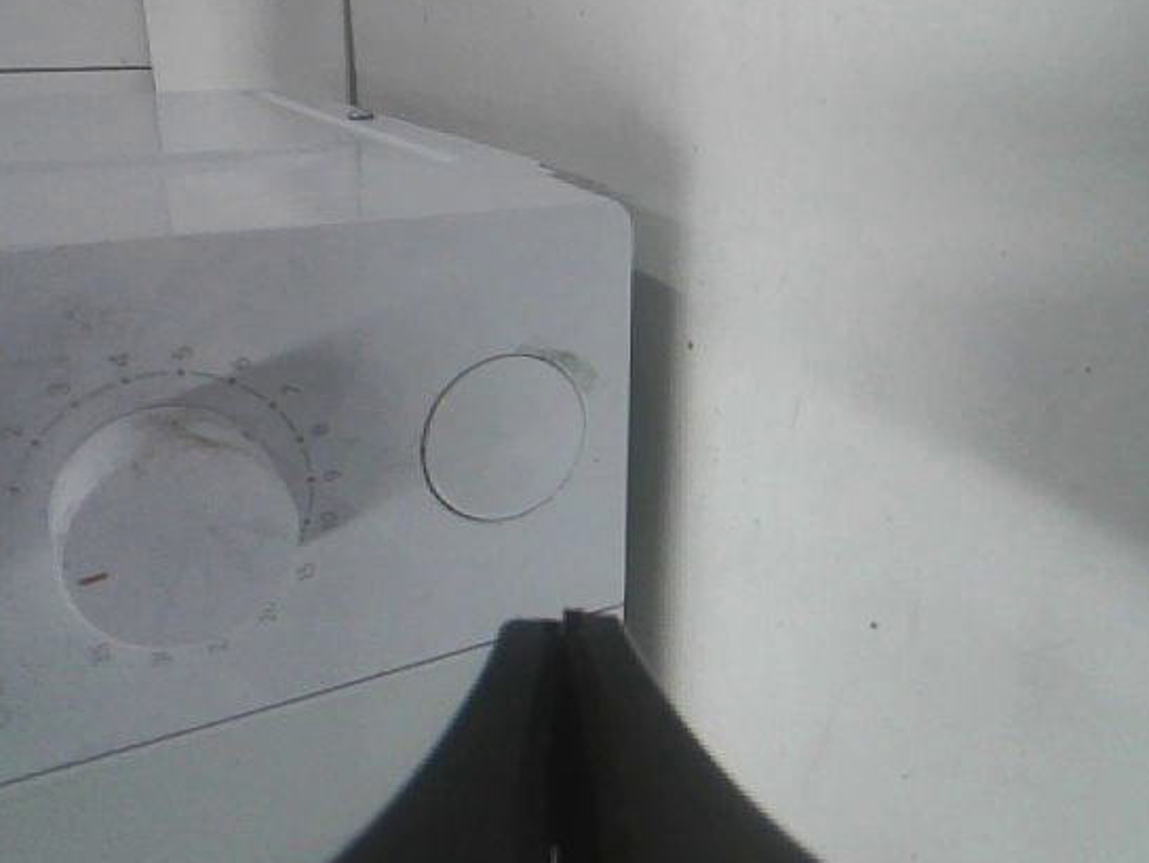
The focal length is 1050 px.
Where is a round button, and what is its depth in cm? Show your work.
Location: (502, 442)
Edges: (464, 516), (542, 359)
Apparent size = sqrt((542 - 464)**2 + (516 - 359)**2) = 175 px
Actual size ~ 3.5 cm
Depth = focal length * actual size / apparent size = 1050 * 3.5 / 175 = 21.0 cm
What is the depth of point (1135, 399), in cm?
13.7
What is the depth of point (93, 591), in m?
0.166
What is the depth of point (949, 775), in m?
0.177
